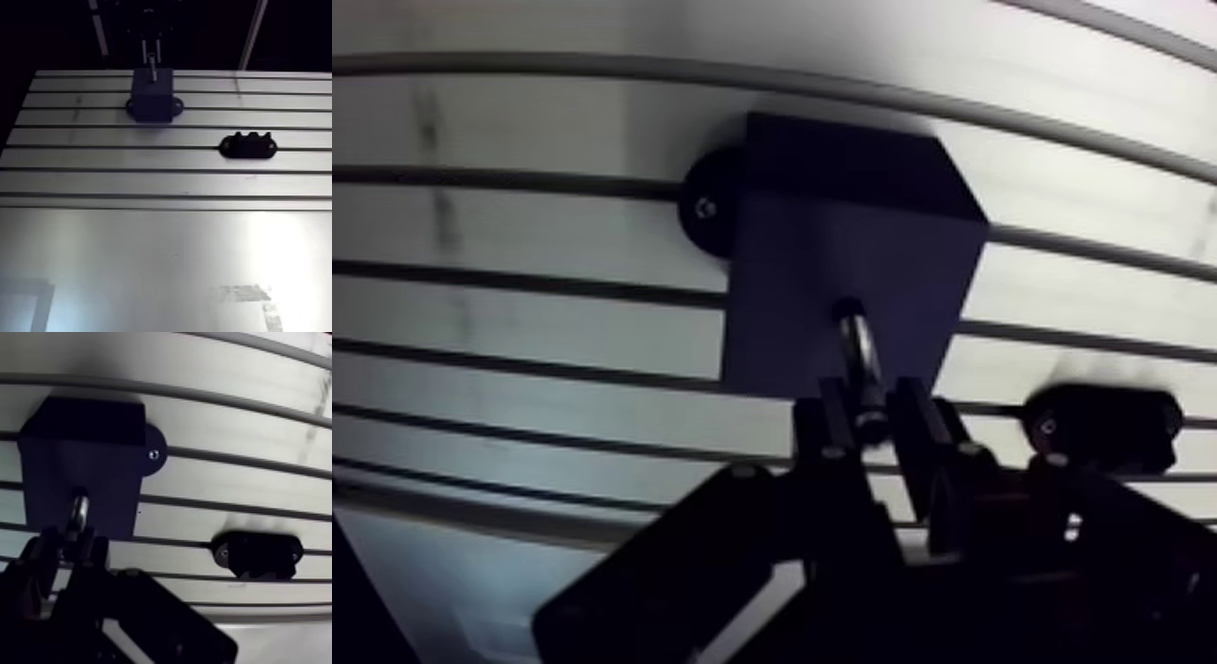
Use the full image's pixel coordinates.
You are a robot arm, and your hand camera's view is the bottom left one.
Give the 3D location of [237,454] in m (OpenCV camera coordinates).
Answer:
(0.060, -0.036, 0.278)

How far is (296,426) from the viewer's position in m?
0.266

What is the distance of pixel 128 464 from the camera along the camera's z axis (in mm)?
196

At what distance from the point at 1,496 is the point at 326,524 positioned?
33.2 centimetres

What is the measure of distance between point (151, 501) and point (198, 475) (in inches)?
1.93

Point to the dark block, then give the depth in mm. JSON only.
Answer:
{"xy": [88, 456], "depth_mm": 192}

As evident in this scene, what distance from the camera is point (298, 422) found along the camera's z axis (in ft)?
0.866

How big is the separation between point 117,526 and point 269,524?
0.172 metres

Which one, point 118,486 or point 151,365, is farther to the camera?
point 151,365

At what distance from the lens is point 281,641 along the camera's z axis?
0.461 metres

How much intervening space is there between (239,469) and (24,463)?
6.98 inches

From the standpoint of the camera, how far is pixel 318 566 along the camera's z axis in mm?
377

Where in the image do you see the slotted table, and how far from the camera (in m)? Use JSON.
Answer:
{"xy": [278, 420], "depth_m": 0.262}

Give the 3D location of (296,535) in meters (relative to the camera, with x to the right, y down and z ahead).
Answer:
(0.140, 0.039, 0.342)

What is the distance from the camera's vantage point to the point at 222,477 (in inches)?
11.51

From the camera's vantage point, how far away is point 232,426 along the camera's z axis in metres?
0.263

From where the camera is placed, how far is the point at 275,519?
327mm

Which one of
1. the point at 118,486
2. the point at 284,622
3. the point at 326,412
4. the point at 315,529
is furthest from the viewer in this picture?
the point at 284,622

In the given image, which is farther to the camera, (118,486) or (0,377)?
(0,377)
